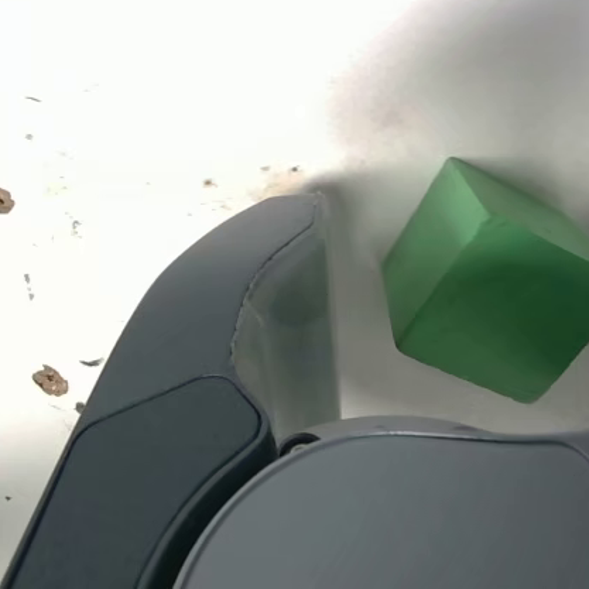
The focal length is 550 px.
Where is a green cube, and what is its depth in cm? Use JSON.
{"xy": [499, 286], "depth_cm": 11.9}
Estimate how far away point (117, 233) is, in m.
0.159
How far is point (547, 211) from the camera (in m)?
0.145
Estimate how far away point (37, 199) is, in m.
0.155
